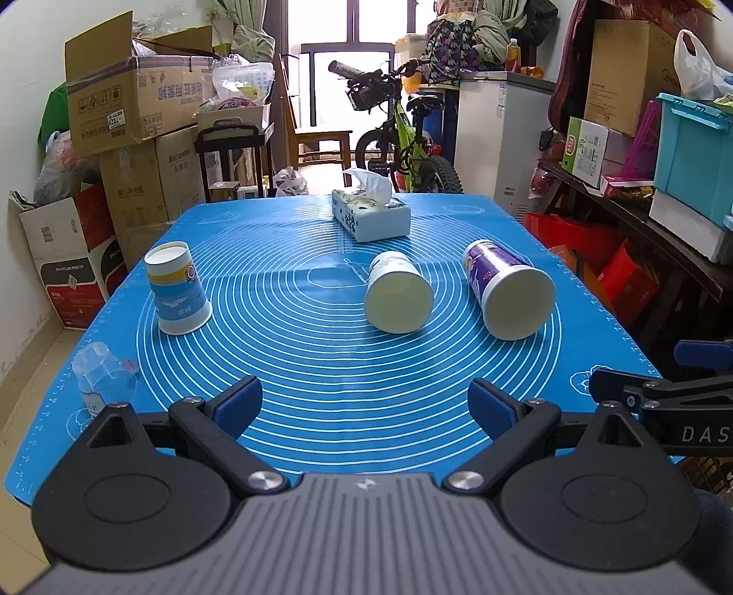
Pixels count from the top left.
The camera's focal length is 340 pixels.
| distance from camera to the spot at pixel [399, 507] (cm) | 5.2 |
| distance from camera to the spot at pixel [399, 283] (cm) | 31.1 |
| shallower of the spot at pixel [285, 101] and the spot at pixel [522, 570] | spot at pixel [522, 570] |
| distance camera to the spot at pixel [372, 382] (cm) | 28.6 |
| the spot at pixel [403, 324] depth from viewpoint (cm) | 33.1 |
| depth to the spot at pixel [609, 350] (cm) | 30.9 |
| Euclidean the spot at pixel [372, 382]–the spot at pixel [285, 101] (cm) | 190.0 |
